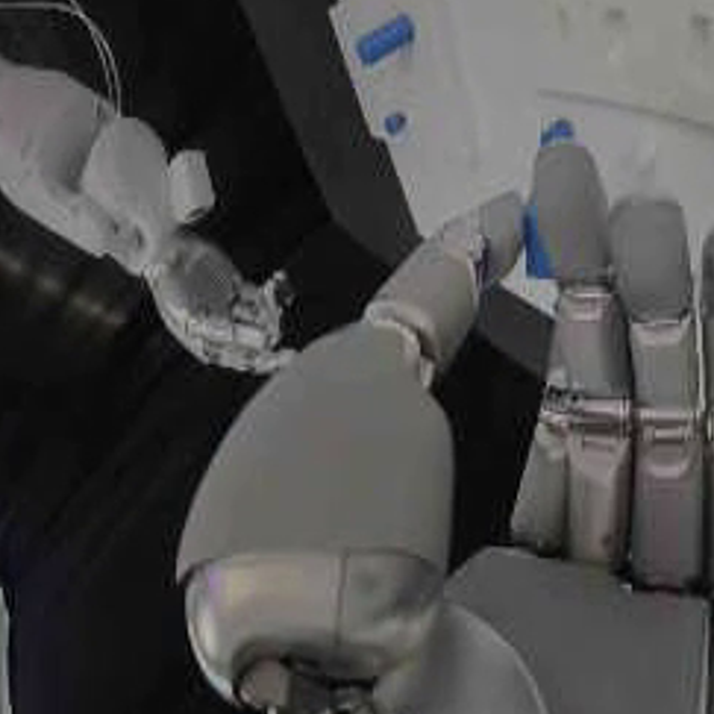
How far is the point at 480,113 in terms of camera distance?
224 mm

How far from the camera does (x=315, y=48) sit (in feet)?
1.30

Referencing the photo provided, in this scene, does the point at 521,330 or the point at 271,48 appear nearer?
the point at 521,330

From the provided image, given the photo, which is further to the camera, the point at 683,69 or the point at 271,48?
the point at 271,48

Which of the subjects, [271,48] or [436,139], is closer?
[436,139]

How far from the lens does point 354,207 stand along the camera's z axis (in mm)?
607

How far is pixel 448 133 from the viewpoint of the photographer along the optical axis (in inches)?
10.09

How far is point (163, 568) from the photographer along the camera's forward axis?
81.9 cm

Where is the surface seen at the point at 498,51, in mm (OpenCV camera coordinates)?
(68, -134, 182)

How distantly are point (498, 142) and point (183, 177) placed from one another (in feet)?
0.83

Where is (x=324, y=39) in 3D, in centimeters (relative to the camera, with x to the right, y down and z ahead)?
(-4.9, -25.5, 36.9)

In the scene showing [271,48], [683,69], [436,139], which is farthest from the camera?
[271,48]

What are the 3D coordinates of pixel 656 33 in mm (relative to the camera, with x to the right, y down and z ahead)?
(103, -98, 98)

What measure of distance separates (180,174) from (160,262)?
0.07m

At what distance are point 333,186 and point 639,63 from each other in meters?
0.56

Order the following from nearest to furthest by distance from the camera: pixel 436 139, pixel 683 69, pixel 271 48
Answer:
pixel 683 69, pixel 436 139, pixel 271 48

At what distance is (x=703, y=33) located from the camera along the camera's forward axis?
0.08 m

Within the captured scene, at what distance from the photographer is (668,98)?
0.11m

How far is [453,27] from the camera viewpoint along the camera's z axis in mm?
200

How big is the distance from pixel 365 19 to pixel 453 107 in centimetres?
9.5

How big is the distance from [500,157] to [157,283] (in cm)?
30.6

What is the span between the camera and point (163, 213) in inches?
12.77

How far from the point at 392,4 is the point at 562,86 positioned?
0.13 metres
